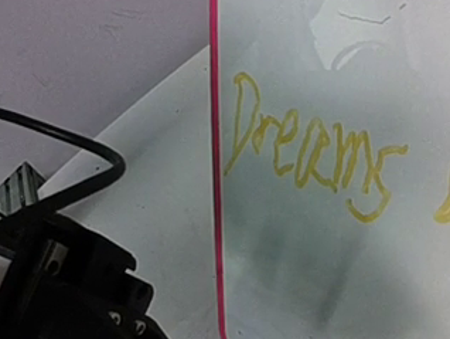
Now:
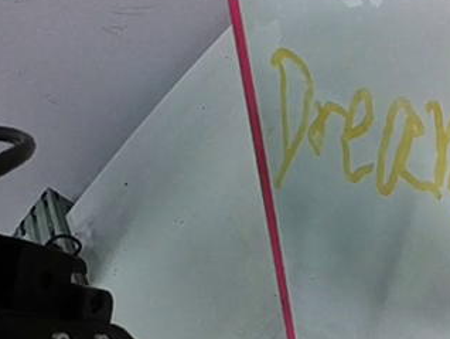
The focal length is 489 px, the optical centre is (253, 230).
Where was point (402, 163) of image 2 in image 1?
[313, 165]
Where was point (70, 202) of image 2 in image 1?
[42, 178]
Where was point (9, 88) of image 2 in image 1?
[5, 64]
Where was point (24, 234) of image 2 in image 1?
out of view
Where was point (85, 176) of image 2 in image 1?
[60, 157]
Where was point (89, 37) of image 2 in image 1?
[85, 30]
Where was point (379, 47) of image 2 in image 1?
[308, 81]
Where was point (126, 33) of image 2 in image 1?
[119, 32]
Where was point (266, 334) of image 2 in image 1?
[201, 308]
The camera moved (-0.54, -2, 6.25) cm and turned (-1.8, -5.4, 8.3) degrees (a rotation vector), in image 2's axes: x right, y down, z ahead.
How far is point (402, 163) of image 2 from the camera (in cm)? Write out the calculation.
Same point in image 1: (313, 165)
Lens distortion: too large to triangulate
Estimated depth ≈ 15.3 cm
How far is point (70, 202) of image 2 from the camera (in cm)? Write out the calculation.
Same point in image 1: (42, 178)
Lens distortion: too large to triangulate
Estimated depth ≈ 67.2 cm
